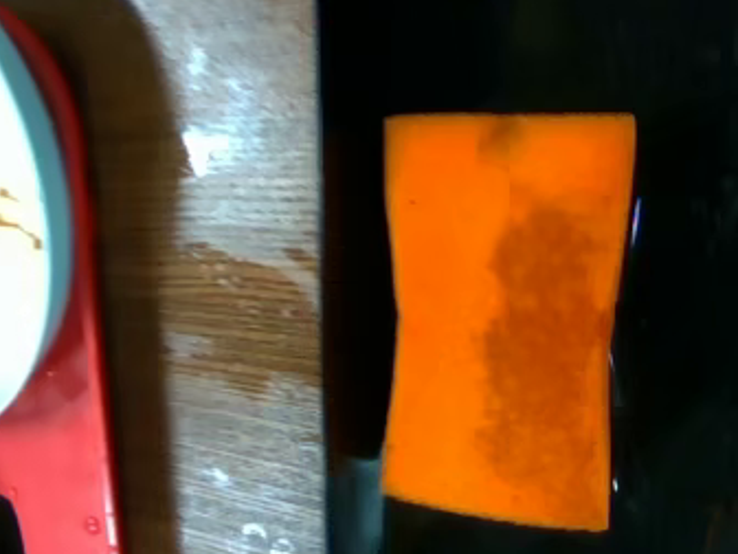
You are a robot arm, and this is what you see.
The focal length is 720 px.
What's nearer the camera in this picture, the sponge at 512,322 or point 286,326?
sponge at 512,322

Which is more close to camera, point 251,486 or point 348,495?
point 348,495

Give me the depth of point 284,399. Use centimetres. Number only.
22.2

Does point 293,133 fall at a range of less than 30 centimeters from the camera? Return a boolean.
True

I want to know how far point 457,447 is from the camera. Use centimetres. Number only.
17.0

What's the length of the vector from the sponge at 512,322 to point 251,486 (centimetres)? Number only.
11.7

